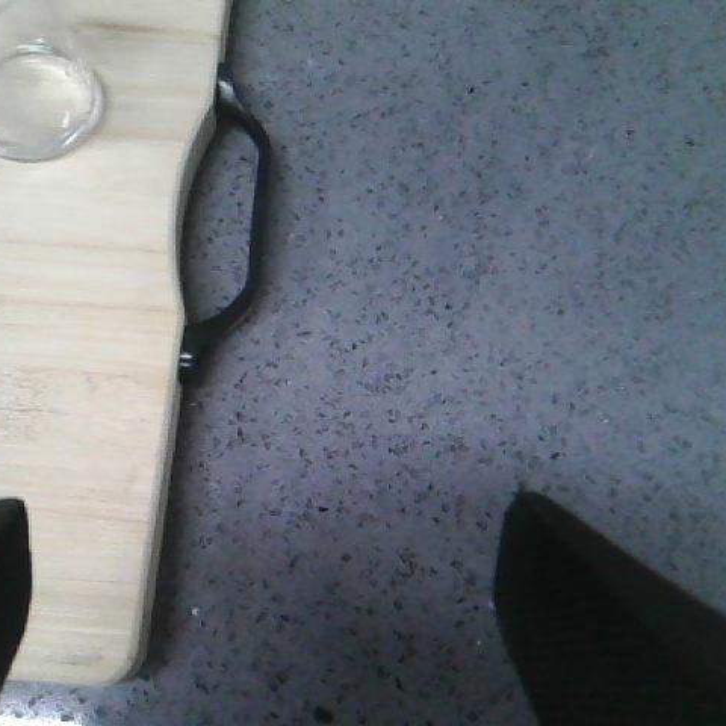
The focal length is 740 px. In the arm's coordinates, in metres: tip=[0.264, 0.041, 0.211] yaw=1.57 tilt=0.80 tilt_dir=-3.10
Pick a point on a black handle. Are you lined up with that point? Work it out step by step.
Black handle: pixel (201, 333)
Going straight down, the gripper lands at: (299, 609)
Gap right in the image ≈ -0.024 m
Gap up in the image ≈ 0.076 m
Image right, in the arm's axes = (cos(yaw), sin(yaw)) = (cos(1.57), sin(1.57)) = (0.001, 1.000)
Image up, in the arm's axes = (-sin(yaw), cos(yaw)) = (-1.000, 0.001)
Move = gap right · image right + gap up · image up = -0.024 · (0.001, 1.000) + 0.076 · (-1.000, 0.001) = (-0.076, -0.024) m
Goal = tip + move = (0.264, 0.041) + (-0.076, -0.024) = (0.188, 0.017) m
Distance to move = √((-0.076)² + (-0.024)²) = 0.080 m
Lined up (within 0.02 m)? 0.080 ≥ 0.02, so no
